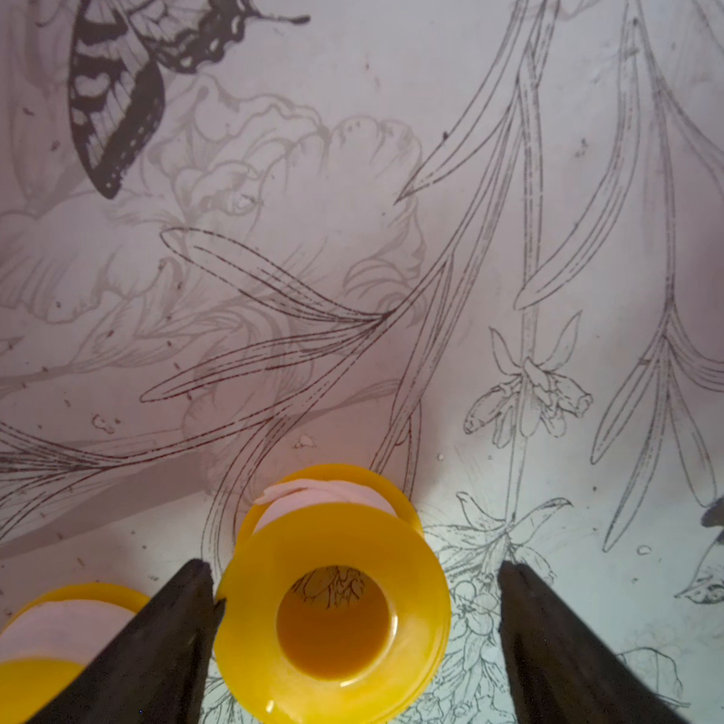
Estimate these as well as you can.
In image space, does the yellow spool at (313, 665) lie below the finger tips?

yes

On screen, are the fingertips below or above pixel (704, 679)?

above

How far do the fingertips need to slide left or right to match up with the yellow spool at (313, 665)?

0.5 inches left

